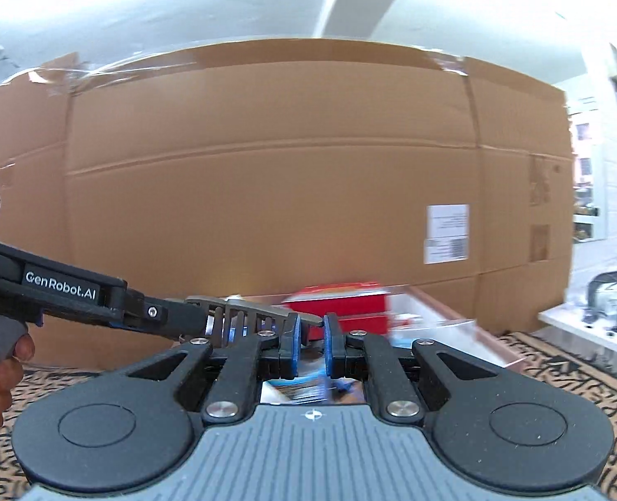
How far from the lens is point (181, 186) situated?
385mm

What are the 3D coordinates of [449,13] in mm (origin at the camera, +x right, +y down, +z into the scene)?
(775, -1313, 1191)

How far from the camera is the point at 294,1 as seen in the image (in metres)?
1.158

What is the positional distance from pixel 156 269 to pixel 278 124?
263mm

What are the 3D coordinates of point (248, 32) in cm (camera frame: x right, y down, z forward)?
(-30.7, -109.3, 123.9)

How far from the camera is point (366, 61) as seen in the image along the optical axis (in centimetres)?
39.1

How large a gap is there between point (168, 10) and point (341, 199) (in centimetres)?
143.9

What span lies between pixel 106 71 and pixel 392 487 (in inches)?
21.88

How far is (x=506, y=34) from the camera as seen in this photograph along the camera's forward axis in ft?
4.077

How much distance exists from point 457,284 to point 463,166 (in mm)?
192

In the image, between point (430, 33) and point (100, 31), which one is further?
point (430, 33)

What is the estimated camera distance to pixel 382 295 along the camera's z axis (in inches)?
11.20

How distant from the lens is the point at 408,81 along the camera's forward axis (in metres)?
0.401

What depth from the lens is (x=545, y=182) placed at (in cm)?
46.6

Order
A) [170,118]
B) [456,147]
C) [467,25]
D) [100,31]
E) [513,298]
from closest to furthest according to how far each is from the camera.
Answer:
[170,118] → [456,147] → [513,298] → [100,31] → [467,25]

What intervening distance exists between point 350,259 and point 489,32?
1.875 meters

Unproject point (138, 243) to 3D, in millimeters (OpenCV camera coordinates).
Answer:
(-242, -9, 390)

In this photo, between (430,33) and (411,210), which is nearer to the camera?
(411,210)

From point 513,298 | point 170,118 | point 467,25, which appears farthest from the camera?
point 467,25

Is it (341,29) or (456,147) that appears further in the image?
(341,29)

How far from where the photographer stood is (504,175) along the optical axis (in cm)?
44.5

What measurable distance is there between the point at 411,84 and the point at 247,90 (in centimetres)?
24.4

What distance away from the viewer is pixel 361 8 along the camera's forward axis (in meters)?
1.024
